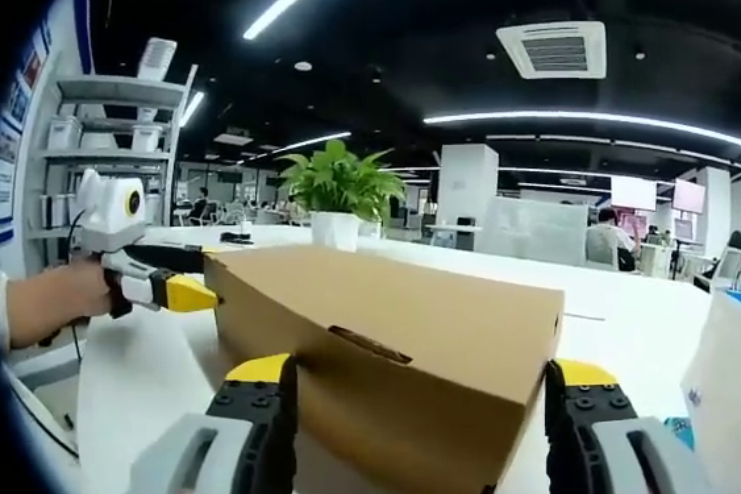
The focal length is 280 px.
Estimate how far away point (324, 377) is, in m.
0.112
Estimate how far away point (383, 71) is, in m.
2.962
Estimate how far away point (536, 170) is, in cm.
536.8
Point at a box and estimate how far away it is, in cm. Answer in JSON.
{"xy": [423, 360], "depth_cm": 8.7}
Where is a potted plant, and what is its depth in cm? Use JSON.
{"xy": [344, 191], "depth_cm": 72.5}
